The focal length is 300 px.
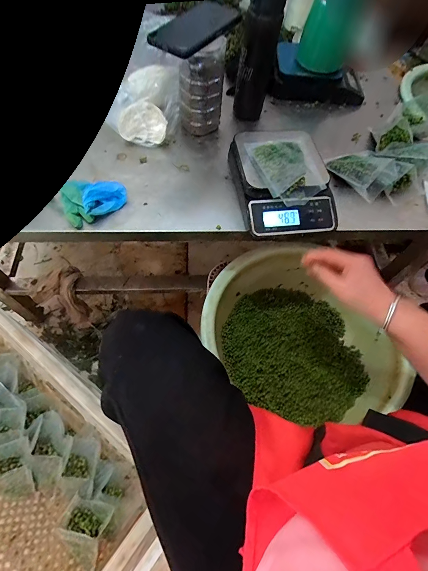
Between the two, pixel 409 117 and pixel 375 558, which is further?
pixel 409 117

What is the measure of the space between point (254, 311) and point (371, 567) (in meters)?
0.518

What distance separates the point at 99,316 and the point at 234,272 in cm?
49.8

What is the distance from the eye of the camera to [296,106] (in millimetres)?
663

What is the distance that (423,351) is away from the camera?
1.178 feet

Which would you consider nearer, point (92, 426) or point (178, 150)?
point (92, 426)

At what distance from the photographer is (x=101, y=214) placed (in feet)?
1.588

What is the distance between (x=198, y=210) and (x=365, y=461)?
42.1 centimetres

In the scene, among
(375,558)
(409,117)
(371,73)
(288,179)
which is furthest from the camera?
(371,73)

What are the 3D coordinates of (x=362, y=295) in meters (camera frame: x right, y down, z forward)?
(0.193, 0.014, 0.388)

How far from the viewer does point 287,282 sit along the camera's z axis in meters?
0.702

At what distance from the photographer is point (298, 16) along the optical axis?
0.835m

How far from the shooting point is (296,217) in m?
0.491

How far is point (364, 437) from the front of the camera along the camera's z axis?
1.359 feet

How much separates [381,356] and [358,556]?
49.7 centimetres

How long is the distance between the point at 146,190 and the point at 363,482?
49.8 centimetres

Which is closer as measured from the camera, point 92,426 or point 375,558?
point 375,558

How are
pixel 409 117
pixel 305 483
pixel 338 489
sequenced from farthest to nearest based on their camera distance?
pixel 409 117 → pixel 305 483 → pixel 338 489

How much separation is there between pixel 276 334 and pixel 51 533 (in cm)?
50.6

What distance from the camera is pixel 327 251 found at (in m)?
0.409

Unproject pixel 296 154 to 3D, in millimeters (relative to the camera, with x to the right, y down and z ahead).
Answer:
(131, -208, 473)

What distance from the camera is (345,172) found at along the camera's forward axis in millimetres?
549

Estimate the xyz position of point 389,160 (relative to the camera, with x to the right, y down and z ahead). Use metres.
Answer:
(0.298, -0.212, 0.509)
